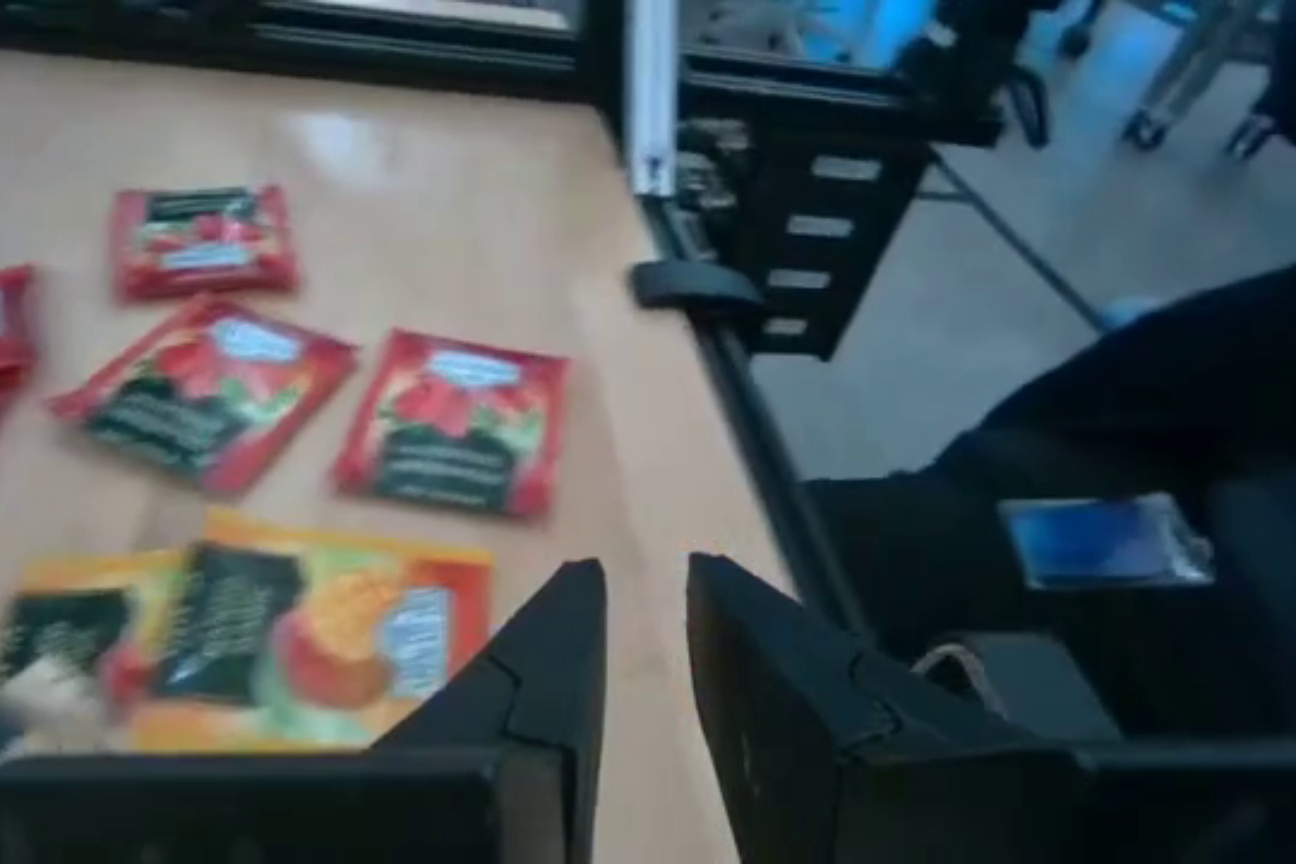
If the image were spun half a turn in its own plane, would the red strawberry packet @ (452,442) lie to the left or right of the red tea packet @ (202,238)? Left
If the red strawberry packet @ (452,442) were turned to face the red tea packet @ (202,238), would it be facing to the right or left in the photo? Left
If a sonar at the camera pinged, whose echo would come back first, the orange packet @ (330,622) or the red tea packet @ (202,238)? The orange packet
